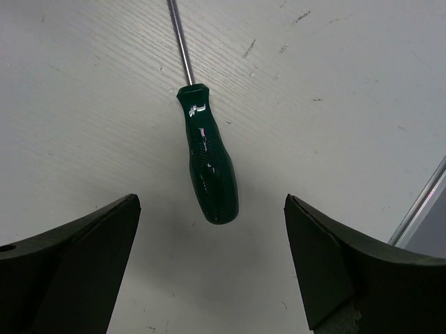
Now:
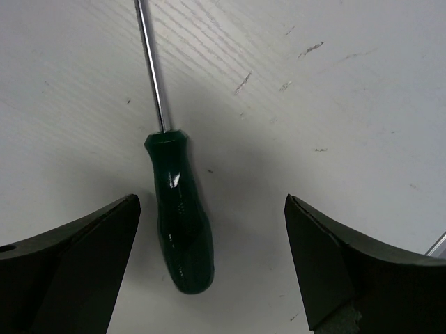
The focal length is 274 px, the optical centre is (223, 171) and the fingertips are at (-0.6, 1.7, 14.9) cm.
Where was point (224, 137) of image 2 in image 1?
[237, 93]
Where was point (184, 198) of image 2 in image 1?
[210, 137]
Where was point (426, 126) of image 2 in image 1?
[404, 74]
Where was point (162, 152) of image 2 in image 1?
[190, 101]
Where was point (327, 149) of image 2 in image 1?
[323, 99]
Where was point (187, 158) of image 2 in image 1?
[210, 109]
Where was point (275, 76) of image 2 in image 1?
[275, 40]
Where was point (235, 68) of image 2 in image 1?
[243, 36]
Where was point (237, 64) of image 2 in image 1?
[244, 33]
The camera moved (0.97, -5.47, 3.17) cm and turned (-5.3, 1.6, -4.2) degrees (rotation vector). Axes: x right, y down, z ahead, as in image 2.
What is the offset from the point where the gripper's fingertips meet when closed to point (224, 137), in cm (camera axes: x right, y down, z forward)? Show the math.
In image 1: (237, 93)
Lens distortion: small
Without the rotation = (237, 93) rotated by (5.3, -1.6, 4.2) degrees = (236, 66)
Disparity in y = 66 − 137 = -71 px
Pixels from centre = 66 − 171 = -105 px
Depth = (focal length × move down − pixels from centre × move ahead) ÷ disparity = (274 × (-5.47) − (-105) × 3.17) ÷ (-71) = (-1498.78 − (-332.85)) ÷ (-71) = -1165.93 ÷ (-71) = 16.4 cm
Right of the camera = (x − centre x) × depth ÷ focal length = (224 − 223) × 16.4 ÷ 274 = 0.1 cm
Down from the camera = (y − centre y) × depth ÷ focal length = (137 − 171) × 16.4 ÷ 274 = -2.0 cm
Offset = (right, down, depth) − fingertips = (0.1, -2.0, 16.4) − (-0.6, 1.7, 14.9) = (0.7, -3.7, 1.5) cm
Between the fingers? no
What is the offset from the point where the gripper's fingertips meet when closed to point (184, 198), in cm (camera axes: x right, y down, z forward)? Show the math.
In image 1: (210, 137)
Lens distortion: small
Without the rotation = (210, 137) rotated by (5.3, -1.6, 4.2) degrees = (206, 110)
Disparity in y = 110 − 198 = -88 px
Pixels from centre = 110 − 171 = -61 px
Depth = (focal length × move down − pixels from centre × move ahead) ÷ disparity = (274 × (-5.47) − (-61) × 3.17) ÷ (-88) = (-1498.78 − (-193.37)) ÷ (-88) = -1305.41 ÷ (-88) = 14.8 cm
Right of the camera = (x − centre x) × depth ÷ focal length = (184 − 223) × 14.8 ÷ 274 = -2.1 cm
Down from the camera = (y − centre y) × depth ÷ focal length = (198 − 171) × 14.8 ÷ 274 = 1.5 cm
Offset = (right, down, depth) − fingertips = (-2.1, 1.5, 14.8) − (-0.6, 1.7, 14.9) = (-1.5, -0.2, -0.1) cm
Between the fingers? yes
